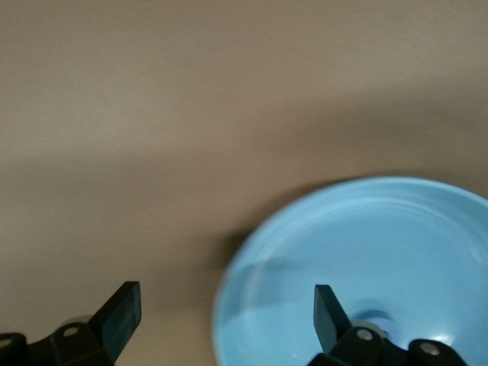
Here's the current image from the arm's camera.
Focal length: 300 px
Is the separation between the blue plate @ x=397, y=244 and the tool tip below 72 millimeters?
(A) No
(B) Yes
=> (A) No
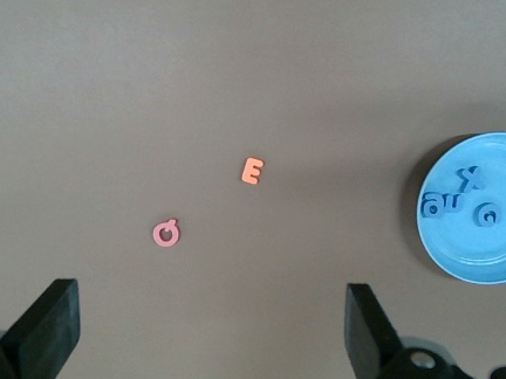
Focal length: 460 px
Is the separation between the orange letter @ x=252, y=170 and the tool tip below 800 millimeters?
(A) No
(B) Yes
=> (B) Yes
